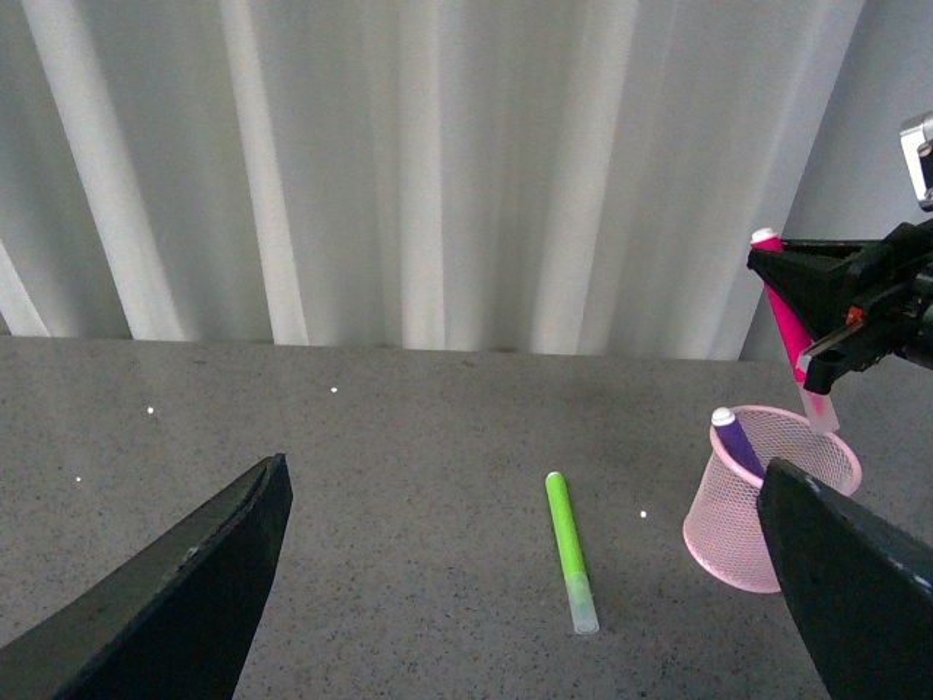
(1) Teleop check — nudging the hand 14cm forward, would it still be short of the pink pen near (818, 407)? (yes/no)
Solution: Yes.
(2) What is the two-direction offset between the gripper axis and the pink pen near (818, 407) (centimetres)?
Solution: right 20.3; down 13.0
